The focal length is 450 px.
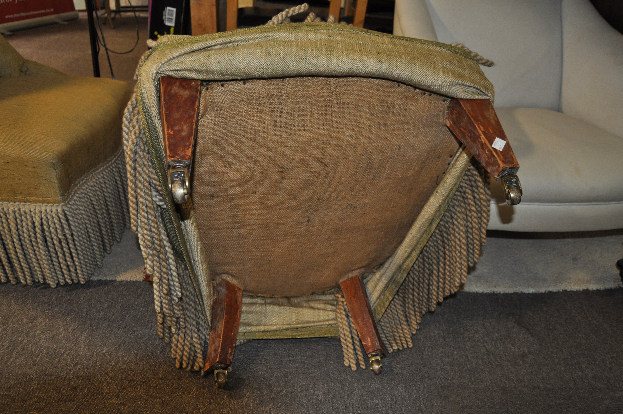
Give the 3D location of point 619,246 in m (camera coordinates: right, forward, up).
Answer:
(1.03, 1.49, -0.13)

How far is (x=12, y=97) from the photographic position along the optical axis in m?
1.16

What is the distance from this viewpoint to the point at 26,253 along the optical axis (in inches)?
44.2

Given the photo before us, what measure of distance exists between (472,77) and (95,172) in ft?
3.25

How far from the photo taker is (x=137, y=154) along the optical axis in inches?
25.9

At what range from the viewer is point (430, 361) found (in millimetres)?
1056

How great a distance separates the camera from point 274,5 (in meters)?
2.12

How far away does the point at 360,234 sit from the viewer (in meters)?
0.84

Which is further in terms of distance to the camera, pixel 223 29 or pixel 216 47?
pixel 223 29

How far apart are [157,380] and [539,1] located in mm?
1640

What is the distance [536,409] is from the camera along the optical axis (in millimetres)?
967

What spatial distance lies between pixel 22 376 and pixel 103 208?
17.7 inches

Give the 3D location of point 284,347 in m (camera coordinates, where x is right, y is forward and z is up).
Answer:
(-0.07, 1.07, -0.34)

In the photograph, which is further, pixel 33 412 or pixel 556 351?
pixel 556 351

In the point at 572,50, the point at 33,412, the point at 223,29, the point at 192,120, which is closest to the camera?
the point at 192,120

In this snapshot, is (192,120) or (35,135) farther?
(35,135)

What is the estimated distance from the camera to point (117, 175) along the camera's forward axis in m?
1.29

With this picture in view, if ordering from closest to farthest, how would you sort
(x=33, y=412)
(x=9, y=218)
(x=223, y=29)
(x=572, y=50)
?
(x=33, y=412)
(x=9, y=218)
(x=572, y=50)
(x=223, y=29)

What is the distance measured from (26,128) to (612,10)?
1928 mm

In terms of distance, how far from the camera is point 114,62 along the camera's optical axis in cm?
273

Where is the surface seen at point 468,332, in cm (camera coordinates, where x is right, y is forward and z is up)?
(40, 115, -32)

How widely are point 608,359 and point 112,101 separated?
58.4 inches

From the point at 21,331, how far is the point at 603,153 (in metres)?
1.50
